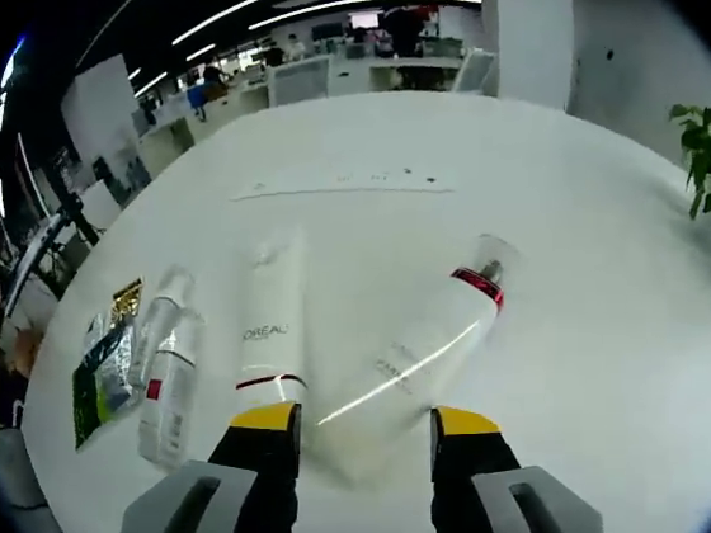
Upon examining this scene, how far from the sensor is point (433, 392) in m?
0.122

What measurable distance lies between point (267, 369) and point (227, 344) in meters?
0.071

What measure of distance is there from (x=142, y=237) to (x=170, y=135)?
3.738 metres

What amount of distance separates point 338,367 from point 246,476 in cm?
11.6

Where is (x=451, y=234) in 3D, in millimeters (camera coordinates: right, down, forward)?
(87, -30, 233)

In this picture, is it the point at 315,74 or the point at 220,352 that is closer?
the point at 220,352

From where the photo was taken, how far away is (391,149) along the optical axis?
372 mm

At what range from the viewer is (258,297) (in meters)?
0.190

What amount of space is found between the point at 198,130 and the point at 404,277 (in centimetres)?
309.6

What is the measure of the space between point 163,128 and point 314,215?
3.947 meters

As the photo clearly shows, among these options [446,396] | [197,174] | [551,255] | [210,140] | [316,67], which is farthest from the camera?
[316,67]

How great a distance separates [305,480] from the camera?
0.116 m

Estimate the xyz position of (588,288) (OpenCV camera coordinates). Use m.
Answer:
(0.203, 0.015, 0.167)

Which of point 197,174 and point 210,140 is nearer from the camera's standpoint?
point 197,174

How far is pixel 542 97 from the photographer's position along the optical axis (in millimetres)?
1716

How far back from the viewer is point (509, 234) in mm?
223

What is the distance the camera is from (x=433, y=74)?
2407 millimetres

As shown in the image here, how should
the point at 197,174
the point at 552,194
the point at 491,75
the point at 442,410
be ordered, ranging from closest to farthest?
1. the point at 442,410
2. the point at 552,194
3. the point at 197,174
4. the point at 491,75

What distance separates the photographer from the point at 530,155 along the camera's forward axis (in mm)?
333

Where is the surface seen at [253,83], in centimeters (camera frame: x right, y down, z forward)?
(-101.8, -185.8, 208.5)

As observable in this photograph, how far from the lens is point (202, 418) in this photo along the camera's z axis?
14.7cm

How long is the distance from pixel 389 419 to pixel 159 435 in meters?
0.152

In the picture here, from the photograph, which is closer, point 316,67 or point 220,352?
point 220,352
